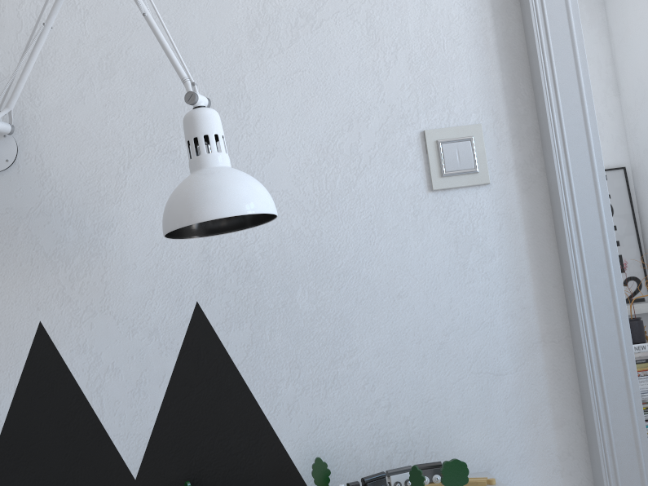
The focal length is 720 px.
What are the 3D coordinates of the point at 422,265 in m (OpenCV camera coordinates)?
(0.20, 0.05, 1.51)

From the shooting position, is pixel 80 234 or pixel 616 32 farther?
pixel 616 32

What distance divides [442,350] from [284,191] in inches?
18.2

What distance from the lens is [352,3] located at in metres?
1.55

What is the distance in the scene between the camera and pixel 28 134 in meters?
1.47

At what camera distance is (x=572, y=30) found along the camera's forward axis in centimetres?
152

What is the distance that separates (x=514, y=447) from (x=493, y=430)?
5cm

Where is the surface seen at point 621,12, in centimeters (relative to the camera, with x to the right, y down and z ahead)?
(177, -137, 440)

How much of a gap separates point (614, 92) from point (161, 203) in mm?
3824

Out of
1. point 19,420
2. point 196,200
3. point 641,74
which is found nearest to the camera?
point 196,200

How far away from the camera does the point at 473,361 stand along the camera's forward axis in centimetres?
149

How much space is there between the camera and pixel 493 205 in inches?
60.1

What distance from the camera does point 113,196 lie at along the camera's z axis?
148 cm

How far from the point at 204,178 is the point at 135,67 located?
459 millimetres

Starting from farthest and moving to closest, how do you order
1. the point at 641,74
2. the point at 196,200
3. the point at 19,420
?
the point at 641,74, the point at 19,420, the point at 196,200

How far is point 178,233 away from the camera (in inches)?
51.1

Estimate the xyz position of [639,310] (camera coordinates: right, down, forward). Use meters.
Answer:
(1.84, 0.39, 4.31)

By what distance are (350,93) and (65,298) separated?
726 mm

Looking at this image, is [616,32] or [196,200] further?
[616,32]

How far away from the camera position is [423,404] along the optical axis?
4.86 ft

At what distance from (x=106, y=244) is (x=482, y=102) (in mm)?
841

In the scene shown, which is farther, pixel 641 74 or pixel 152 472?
pixel 641 74

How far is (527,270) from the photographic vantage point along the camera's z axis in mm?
1519
